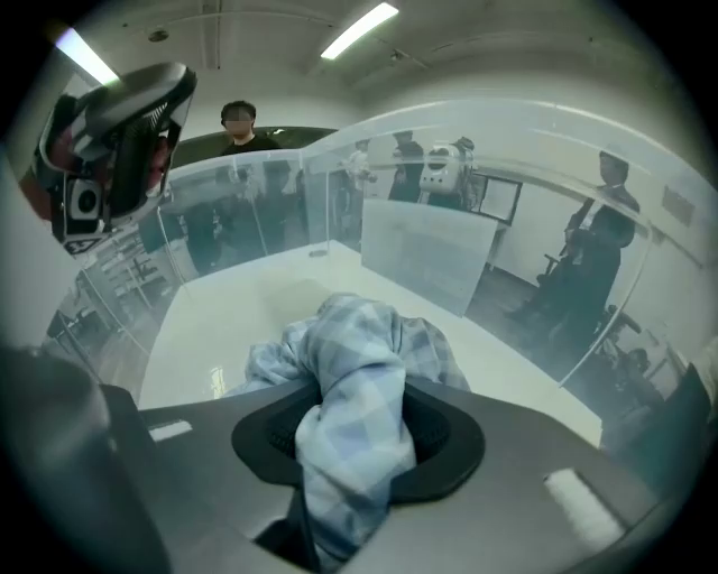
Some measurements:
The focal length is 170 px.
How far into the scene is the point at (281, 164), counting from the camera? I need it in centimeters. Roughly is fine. 27
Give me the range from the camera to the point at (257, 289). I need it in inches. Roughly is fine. 15
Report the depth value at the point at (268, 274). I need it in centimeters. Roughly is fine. 45
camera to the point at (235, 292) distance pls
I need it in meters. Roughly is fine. 0.38
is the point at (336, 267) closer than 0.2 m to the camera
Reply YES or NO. NO.
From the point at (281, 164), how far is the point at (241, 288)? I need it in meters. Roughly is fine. 0.31
